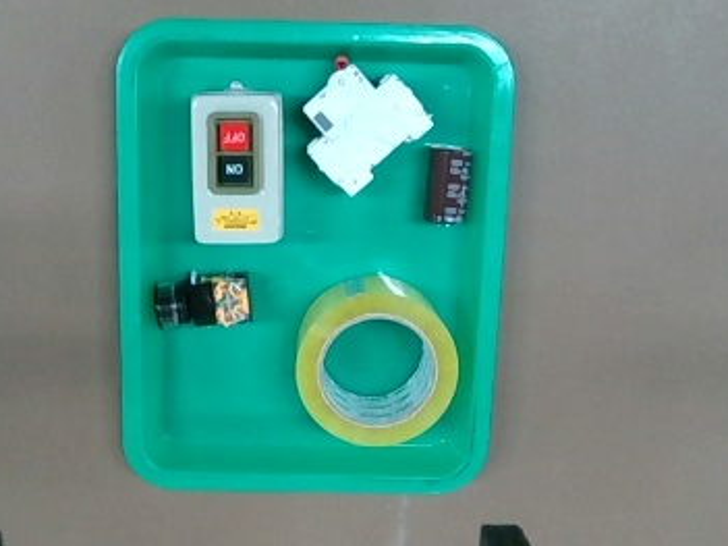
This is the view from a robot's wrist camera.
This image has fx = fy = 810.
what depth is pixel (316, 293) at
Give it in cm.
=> 58.7 cm
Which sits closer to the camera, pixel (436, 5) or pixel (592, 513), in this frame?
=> pixel (436, 5)
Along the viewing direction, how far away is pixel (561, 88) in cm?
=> 56.8 cm
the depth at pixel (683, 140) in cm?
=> 58.5 cm
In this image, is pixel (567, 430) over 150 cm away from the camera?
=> no
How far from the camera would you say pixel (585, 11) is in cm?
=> 55.7 cm
